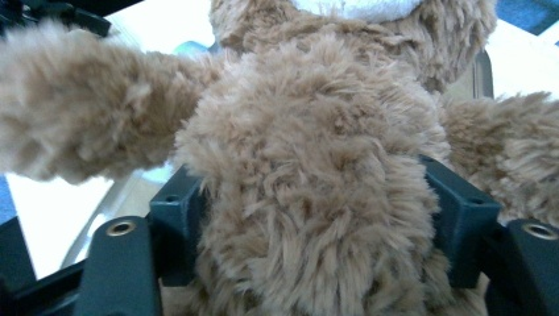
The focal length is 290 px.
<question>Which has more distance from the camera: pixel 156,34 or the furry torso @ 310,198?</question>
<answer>My answer is pixel 156,34.</answer>
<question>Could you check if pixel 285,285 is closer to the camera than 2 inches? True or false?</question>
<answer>false</answer>
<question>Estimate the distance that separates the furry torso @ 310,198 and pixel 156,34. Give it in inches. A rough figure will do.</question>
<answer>About 17 inches.</answer>
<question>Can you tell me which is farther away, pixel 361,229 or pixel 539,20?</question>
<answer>The farther one is pixel 539,20.</answer>
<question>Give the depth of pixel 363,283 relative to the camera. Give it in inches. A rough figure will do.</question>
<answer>3 inches or so.</answer>
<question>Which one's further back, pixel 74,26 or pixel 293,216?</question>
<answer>That's pixel 74,26.</answer>
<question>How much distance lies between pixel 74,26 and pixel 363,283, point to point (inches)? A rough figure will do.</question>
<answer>Somewhere around 18 inches.</answer>
